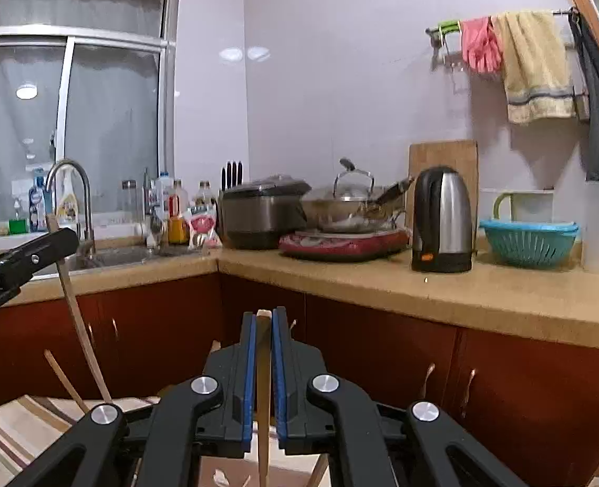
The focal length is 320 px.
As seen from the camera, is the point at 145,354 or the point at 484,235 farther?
the point at 484,235

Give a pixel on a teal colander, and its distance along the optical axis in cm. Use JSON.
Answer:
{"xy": [529, 241], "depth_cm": 59.9}

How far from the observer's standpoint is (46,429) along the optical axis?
343mm

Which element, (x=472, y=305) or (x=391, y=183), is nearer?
(x=472, y=305)

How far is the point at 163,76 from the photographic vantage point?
56.30 inches

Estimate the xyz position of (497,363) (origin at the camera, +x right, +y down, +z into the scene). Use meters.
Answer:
(0.326, 0.191, 0.425)

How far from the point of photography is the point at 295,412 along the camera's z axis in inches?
2.83

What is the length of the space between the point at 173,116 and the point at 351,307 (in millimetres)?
1275

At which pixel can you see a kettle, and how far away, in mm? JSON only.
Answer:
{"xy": [443, 219], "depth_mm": 635}

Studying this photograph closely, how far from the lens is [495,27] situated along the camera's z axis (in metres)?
0.68

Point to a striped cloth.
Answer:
[14,428]

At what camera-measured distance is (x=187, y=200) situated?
1.27 metres

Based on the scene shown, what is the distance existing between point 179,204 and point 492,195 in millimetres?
1124

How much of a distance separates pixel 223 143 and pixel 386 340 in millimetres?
1369

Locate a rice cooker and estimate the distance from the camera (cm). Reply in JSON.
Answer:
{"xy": [263, 209], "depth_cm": 104.1}

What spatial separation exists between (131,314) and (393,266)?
2.261 feet

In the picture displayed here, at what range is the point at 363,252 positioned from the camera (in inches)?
31.99

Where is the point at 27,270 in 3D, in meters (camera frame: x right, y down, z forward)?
(-0.146, 0.015, 0.128)

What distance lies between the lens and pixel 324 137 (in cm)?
134.8

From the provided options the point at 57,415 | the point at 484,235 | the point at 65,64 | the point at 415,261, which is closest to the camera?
the point at 57,415

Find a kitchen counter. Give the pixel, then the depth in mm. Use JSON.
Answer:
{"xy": [445, 290], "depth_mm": 538}

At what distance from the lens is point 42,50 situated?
0.96 metres
